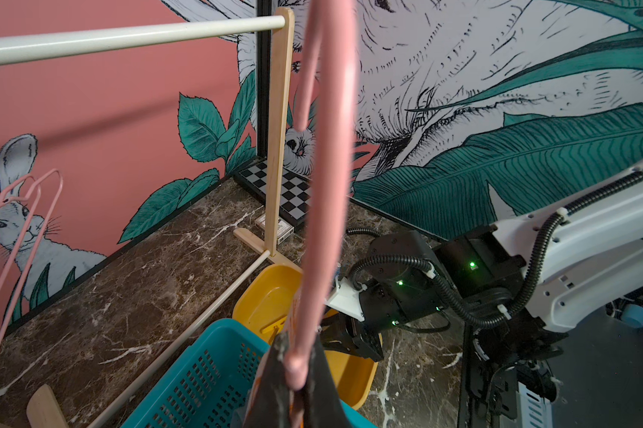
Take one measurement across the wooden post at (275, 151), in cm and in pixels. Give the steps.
Actual span ≈ 43.4 cm
Endpoints: (270, 252), (284, 7)
Span in the image = sqrt((284 - 270)^2 + (252 - 7)^2) = 245 px
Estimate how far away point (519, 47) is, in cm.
48.2
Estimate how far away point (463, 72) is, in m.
0.548
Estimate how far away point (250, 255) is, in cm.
61.0
